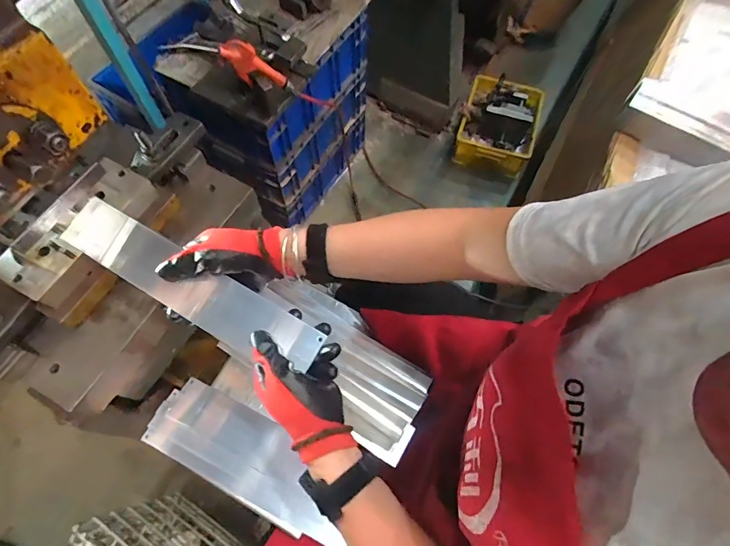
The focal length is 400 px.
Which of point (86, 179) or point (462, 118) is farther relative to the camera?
point (462, 118)

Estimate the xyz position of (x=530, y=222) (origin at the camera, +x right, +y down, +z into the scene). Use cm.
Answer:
(13.9, -4.2, 33.5)

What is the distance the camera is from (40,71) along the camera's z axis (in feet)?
1.002

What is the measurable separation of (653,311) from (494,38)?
1601 mm

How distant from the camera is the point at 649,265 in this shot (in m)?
0.245

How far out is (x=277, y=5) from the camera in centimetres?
100.2

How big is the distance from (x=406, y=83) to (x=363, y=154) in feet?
1.394

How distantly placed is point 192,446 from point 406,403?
31.3 cm

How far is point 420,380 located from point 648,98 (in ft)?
1.972

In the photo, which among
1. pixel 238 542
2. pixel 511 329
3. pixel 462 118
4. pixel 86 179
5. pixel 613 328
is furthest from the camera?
pixel 462 118

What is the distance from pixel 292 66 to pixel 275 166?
0.797 feet

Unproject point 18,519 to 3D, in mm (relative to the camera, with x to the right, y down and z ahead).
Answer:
(-891, 634, 1024)

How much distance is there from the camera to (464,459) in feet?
1.116

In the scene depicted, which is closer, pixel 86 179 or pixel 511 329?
pixel 86 179

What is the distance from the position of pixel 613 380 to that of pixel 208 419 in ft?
1.753

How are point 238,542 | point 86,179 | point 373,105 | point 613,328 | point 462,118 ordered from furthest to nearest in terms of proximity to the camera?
point 373,105
point 462,118
point 238,542
point 86,179
point 613,328

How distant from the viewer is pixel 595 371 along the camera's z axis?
266 mm

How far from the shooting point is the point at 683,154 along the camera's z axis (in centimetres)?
66.4

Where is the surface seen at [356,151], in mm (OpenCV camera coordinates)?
(-30, -444, 1450)

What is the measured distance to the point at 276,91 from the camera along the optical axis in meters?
0.830

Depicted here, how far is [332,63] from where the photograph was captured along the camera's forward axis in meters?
1.009

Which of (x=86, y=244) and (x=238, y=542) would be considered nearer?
(x=86, y=244)

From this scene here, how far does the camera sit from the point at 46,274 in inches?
17.99
